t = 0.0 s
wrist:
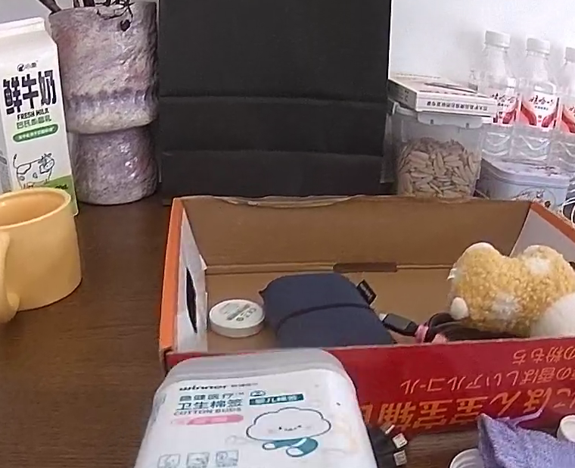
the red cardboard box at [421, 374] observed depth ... 10.8 inches
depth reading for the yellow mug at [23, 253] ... 15.9 inches
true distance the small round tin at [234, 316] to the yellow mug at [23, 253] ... 6.8 inches
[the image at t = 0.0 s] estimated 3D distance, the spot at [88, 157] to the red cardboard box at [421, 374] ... 19.7 inches
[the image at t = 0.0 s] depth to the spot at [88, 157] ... 25.1 inches
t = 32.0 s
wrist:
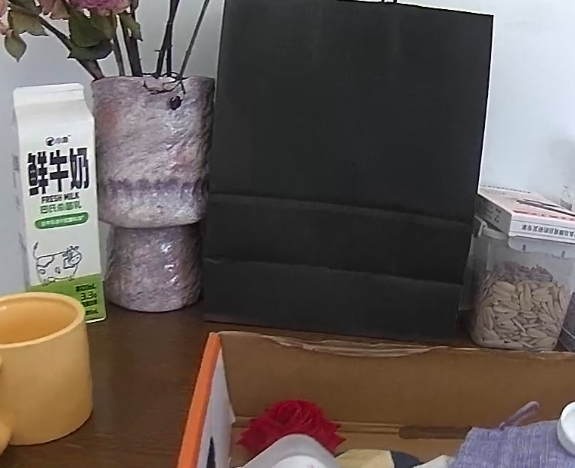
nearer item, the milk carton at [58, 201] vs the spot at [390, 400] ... the spot at [390, 400]
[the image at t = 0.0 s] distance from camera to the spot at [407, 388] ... 10.9 inches
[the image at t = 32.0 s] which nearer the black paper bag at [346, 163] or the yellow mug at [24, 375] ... the yellow mug
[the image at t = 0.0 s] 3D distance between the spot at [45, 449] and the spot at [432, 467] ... 8.6 inches
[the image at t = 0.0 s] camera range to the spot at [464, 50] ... 27.9 inches
